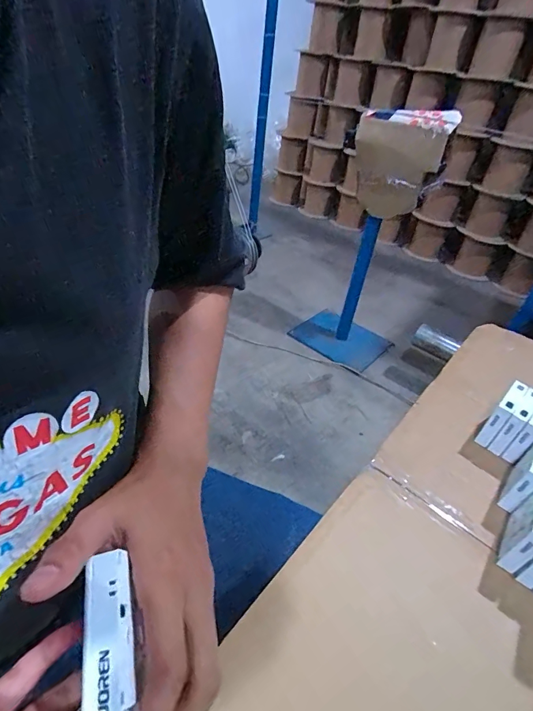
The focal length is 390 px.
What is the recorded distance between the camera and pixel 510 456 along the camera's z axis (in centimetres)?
61.6

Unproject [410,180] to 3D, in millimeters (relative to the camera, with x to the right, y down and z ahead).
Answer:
(553, -668, 1487)

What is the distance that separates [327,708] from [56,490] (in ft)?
1.552

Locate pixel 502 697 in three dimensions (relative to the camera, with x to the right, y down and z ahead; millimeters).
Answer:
(239, 346, 393)

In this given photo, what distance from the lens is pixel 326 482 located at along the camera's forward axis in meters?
1.384

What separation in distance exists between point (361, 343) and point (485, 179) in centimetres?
120.5

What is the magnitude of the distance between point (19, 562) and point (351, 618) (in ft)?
1.428

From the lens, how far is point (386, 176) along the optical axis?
1.562 meters

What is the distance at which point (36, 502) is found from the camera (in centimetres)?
22.3

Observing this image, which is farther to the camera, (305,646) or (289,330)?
(289,330)

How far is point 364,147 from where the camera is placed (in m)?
1.585

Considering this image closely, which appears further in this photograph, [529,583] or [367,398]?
[367,398]

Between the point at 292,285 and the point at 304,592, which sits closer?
the point at 304,592

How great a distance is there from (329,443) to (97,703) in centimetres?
141.5

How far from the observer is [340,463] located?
56.99 inches

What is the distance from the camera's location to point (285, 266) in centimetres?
273.6

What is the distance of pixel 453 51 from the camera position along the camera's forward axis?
2.024 meters

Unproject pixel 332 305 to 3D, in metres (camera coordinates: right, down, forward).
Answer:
(0.385, -0.294, 2.264)

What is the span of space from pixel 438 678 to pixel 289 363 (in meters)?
1.588

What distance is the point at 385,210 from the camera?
1633 mm

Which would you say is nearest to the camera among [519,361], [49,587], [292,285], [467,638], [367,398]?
[49,587]

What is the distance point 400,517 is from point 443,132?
131.2cm

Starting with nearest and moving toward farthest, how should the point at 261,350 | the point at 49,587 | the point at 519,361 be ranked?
the point at 49,587 → the point at 519,361 → the point at 261,350
